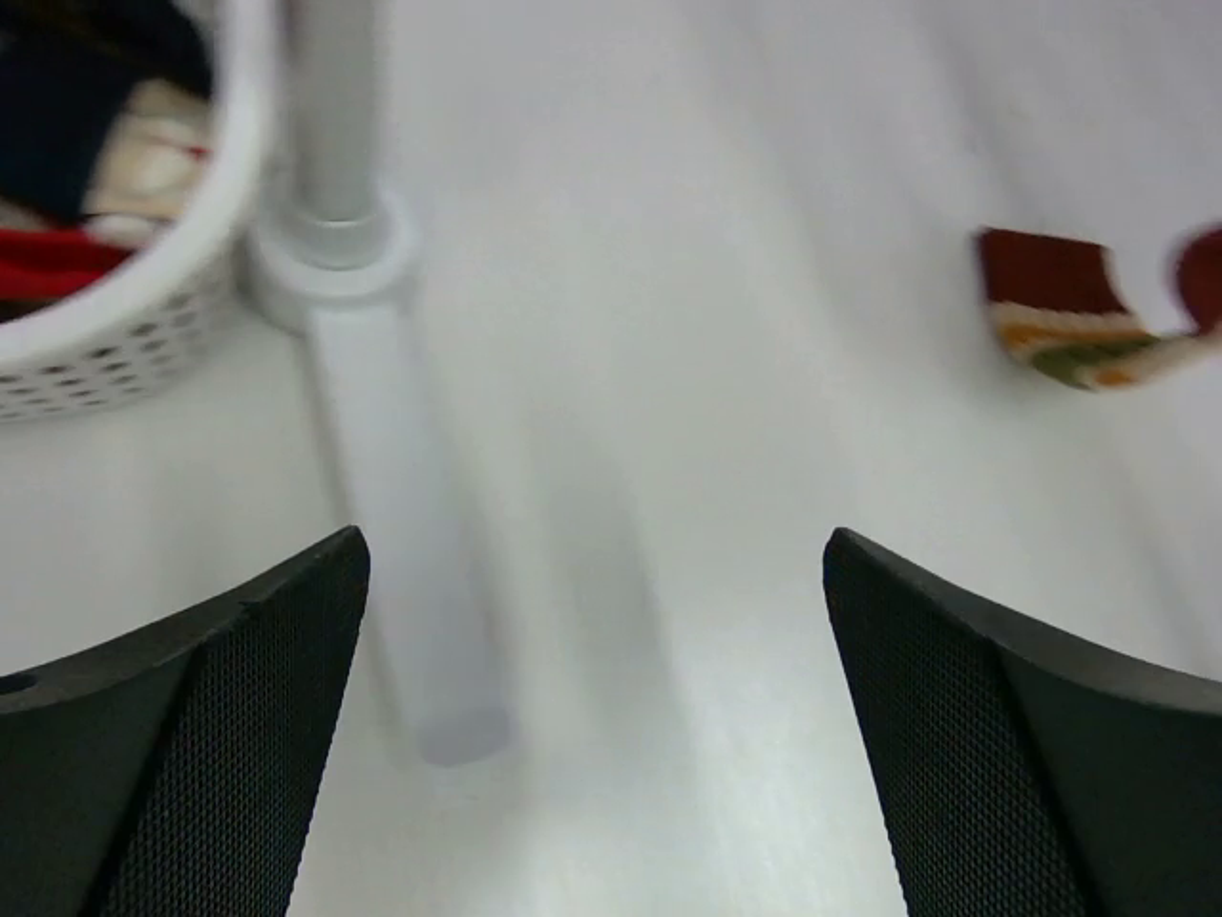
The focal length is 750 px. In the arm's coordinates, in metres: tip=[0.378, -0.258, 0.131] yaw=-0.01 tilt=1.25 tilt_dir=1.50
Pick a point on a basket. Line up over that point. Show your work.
Basket: at (121, 339)
Spot straight below the gripper: (530, 635)
Gap right in the picture ≈ -0.113 m
Gap up in the picture ≈ 0.059 m
Picture right, in the arm's axes = (cos(yaw), sin(yaw)) = (cos(-0.01), sin(-0.01)) = (1.000, -0.010)
Picture up, in the arm's axes = (-sin(yaw), cos(yaw)) = (0.010, 1.000)
Move = gap right × picture right + gap up × picture up = -0.113 × (1.000, -0.010) + 0.059 × (0.010, 1.000) = (-0.112, 0.060) m
Goal = tip + move = (0.378, -0.258) + (-0.112, 0.060) = (0.266, -0.198) m
Distance to move = √((-0.112)² + 0.060²) = 0.127 m
Lined up before moving (within 0.02 m)? 0.127 ≥ 0.02, so no
